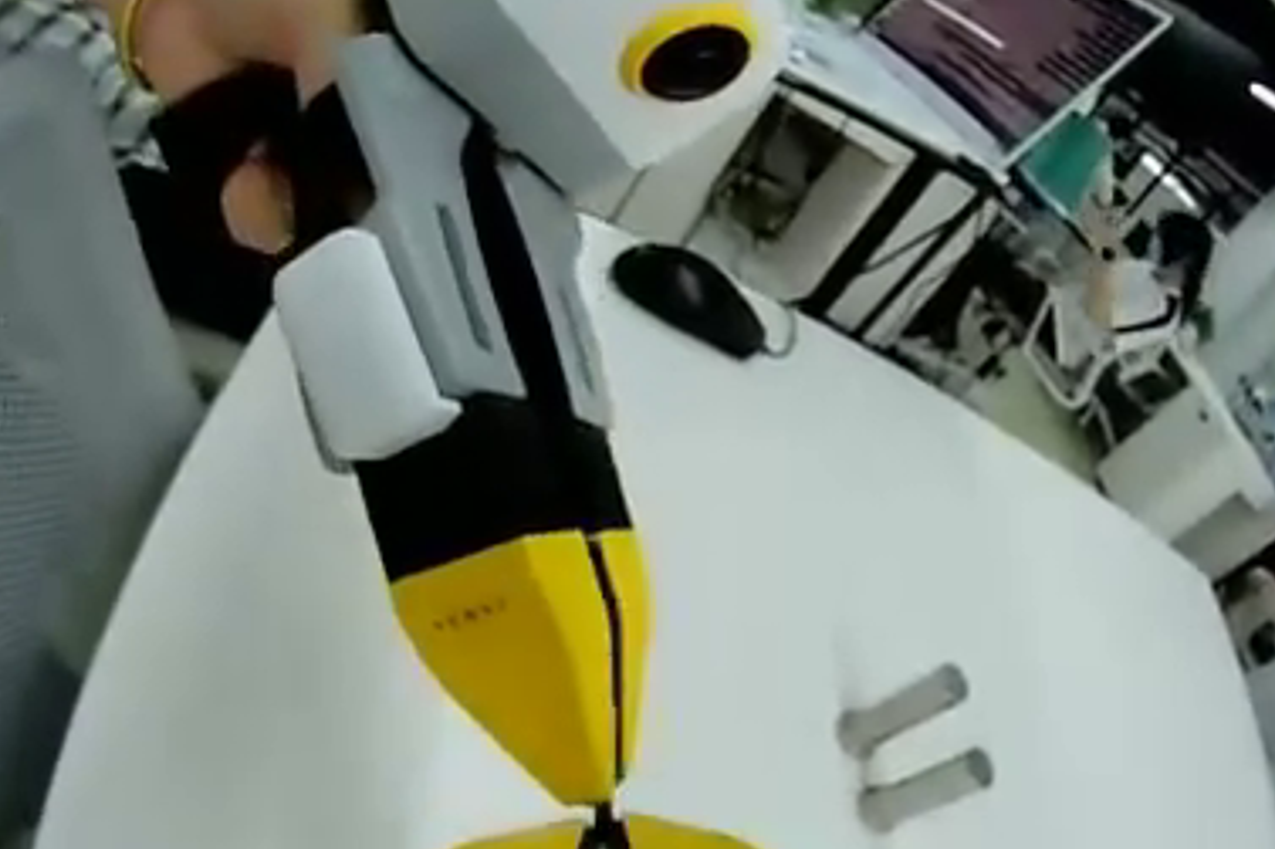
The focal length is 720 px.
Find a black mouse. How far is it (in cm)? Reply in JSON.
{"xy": [678, 285], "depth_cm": 43.0}
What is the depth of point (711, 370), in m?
0.432
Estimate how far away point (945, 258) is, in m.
1.895
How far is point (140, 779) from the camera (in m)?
0.179
